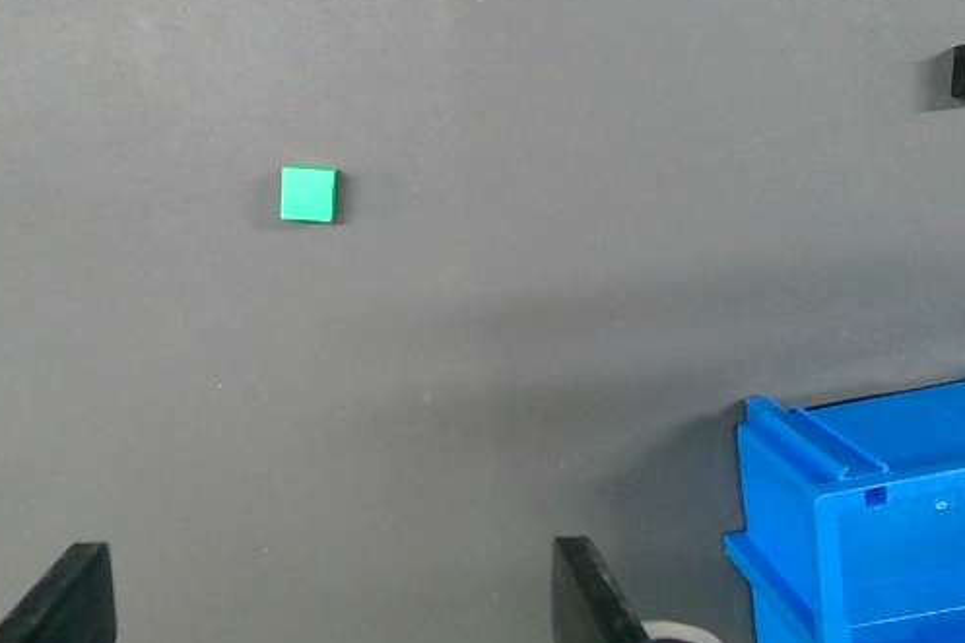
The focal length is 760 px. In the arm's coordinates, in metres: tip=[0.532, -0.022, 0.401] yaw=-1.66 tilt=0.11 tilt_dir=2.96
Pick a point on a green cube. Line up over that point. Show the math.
Green cube: pixel (311, 195)
Spot straight below the gripper: (374, 280)
Gap right in the picture ~ -0.041 m
Gap up in the picture ~ 0.065 m
Picture right, in the arm's axes = (cos(yaw), sin(yaw)) = (cos(-1.66), sin(-1.66)) = (-0.089, -0.996)
Picture up, in the arm's axes = (-sin(yaw), cos(yaw)) = (0.996, -0.089)
Move = gap right * picture right + gap up * picture up = -0.041 * (-0.089, -0.996) + 0.065 * (0.996, -0.089) = (0.068, 0.035) m
Target = tip + move = (0.532, -0.022) + (0.068, 0.035) = (0.600, 0.013) m
Distance to move = sqrt(0.068**2 + 0.035**2) = 0.076 m
Already lined up (within 0.02 m)? 0.076 >= 0.02, so no
